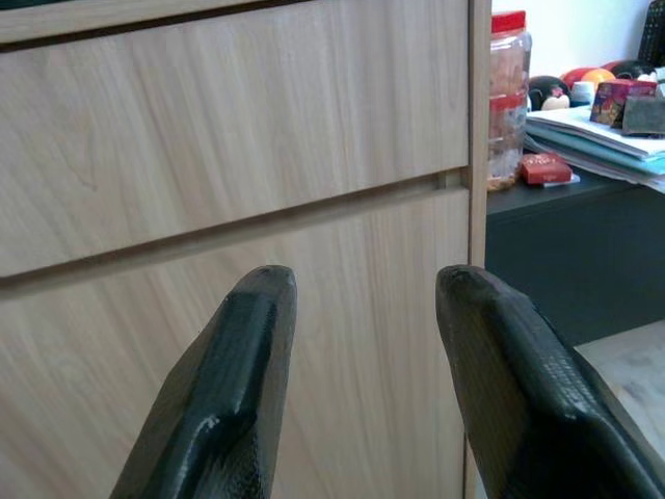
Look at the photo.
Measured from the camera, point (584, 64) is 39 inches away.
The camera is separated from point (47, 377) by 15 inches.
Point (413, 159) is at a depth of 15 inches.
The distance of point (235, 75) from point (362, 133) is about 4 inches.
